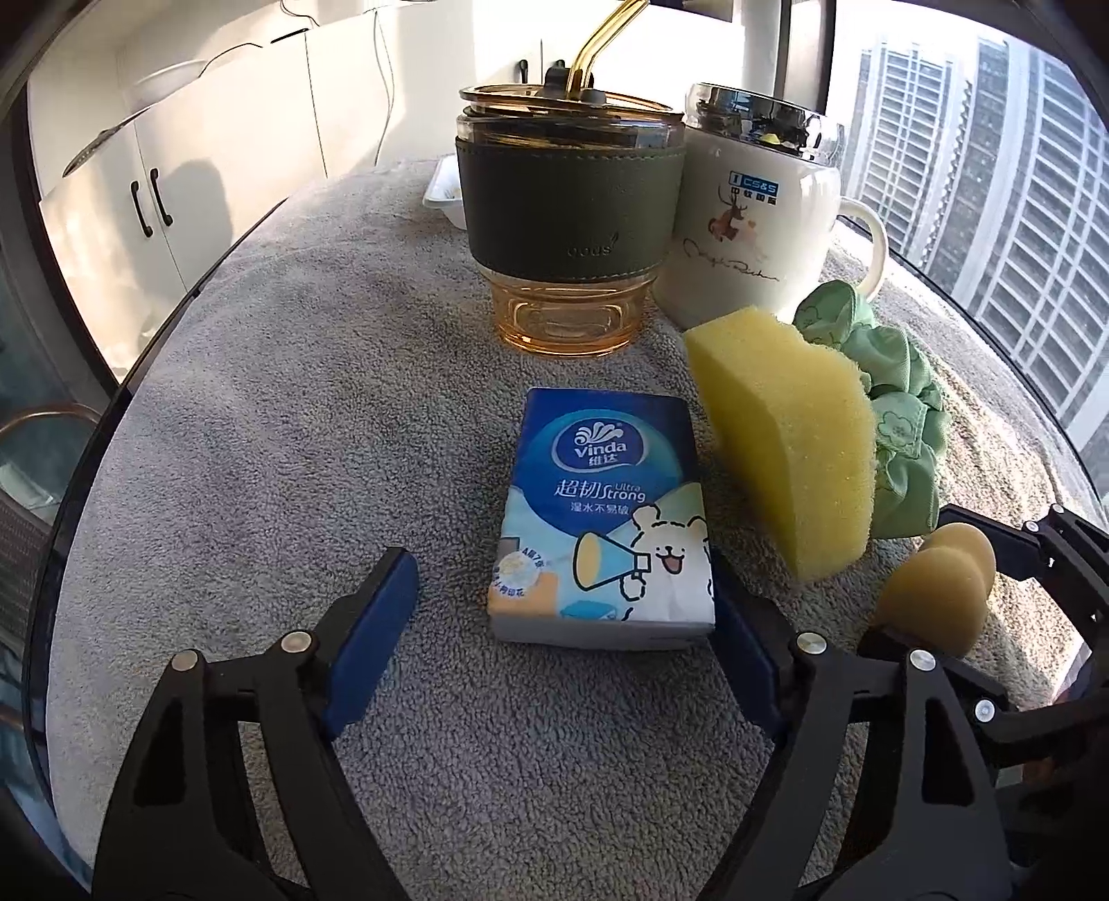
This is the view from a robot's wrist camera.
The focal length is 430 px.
Can I get the width of the blue Vinda tissue pack? Round it. Use a full sentence.
In reality, the blue Vinda tissue pack is 5 cm wide.

Could you tell me how far apart the green cloth located at (x=833, y=317) and the yellow sponge located at (x=787, y=405) really are? Round it. Use a full sentence.
distance from the green cloth located at (x=833, y=317) to the yellow sponge located at (x=787, y=405) is roughly 7 cm

Who's closer to the camera, the grey towel or the yellow sponge located at (x=787, y=405)? Use a full sentence.
In the depth comparison of the grey towel and the yellow sponge located at (x=787, y=405), the closer one is the yellow sponge.

